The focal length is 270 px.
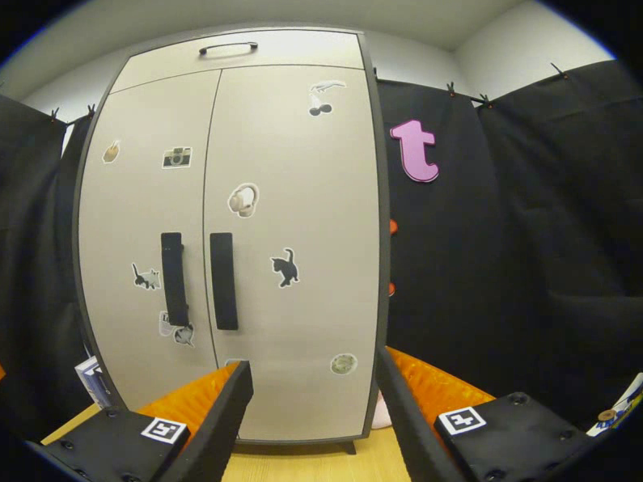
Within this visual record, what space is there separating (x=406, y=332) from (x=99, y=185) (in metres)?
0.98

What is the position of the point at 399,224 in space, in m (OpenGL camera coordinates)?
(0.260, 0.063, -0.827)

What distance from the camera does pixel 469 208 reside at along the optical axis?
2.737ft

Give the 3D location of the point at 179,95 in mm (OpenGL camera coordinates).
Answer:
(-242, 292, -332)

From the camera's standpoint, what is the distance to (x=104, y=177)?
32.5 centimetres

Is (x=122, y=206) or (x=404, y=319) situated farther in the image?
(x=404, y=319)

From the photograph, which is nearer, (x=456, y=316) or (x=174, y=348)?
(x=174, y=348)

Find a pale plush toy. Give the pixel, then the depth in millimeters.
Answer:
(381, 414), 550 millimeters

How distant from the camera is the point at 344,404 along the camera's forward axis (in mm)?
388

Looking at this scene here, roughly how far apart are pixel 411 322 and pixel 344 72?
84.6cm

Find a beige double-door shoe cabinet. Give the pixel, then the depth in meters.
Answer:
(282, 195), 0.358 meters

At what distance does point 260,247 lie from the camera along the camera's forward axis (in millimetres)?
357

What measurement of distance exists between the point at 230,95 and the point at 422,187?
2.287 ft

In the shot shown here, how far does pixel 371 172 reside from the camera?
14.59 inches

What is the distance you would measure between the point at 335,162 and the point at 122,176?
0.36m

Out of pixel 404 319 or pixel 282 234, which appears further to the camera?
pixel 404 319

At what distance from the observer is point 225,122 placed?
0.34 meters

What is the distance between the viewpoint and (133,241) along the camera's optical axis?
1.104 feet

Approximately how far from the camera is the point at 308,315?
14.53 inches
